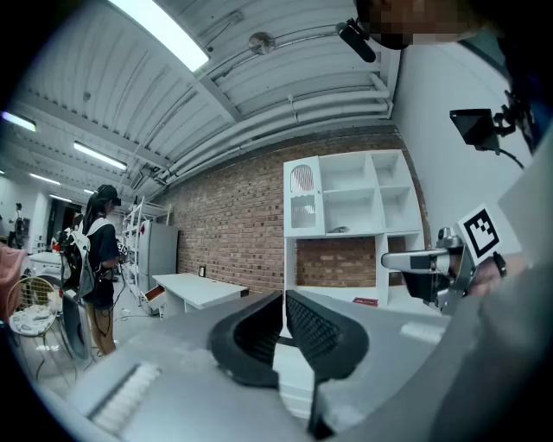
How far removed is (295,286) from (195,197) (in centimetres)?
207.9

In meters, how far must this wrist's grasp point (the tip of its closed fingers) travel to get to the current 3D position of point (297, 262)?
1.134

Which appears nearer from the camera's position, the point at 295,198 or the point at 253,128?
the point at 295,198

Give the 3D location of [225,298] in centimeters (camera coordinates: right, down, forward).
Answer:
(-48.6, 66.4, 103.5)

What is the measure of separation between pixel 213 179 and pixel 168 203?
156.8 cm

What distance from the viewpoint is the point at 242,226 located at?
1.499 meters

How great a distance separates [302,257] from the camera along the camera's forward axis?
3.879ft

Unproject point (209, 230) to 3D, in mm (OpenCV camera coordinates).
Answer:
(-992, 90, 1707)

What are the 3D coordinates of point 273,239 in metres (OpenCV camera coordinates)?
(-0.068, 0.155, 1.326)

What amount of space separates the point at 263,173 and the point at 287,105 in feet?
2.583

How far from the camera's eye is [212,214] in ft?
5.690

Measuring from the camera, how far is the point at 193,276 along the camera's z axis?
157.1 centimetres

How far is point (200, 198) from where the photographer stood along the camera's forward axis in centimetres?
191.5

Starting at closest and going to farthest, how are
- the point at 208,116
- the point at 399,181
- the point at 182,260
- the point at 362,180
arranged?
the point at 399,181, the point at 362,180, the point at 208,116, the point at 182,260

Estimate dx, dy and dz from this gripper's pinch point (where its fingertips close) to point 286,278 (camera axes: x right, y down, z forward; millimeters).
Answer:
(37, 336, 791)

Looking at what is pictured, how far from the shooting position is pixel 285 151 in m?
1.459

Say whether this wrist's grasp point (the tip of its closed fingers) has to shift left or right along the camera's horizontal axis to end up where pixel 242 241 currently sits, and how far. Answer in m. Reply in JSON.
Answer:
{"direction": "left", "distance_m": 0.442}

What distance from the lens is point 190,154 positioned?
62.57 inches

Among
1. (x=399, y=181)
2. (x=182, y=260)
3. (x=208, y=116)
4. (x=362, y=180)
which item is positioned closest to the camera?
(x=399, y=181)

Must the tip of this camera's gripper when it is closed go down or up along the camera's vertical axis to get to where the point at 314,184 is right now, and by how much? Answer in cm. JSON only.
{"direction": "up", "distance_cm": 35.2}

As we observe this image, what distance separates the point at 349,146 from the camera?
3.871ft

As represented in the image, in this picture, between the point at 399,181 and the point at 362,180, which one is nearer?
the point at 399,181

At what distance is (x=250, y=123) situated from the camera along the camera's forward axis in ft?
3.981

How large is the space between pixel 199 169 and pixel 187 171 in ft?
0.722

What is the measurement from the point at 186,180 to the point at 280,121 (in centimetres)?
218.1

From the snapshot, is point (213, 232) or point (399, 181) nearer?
point (399, 181)

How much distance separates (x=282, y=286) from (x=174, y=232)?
6.658ft
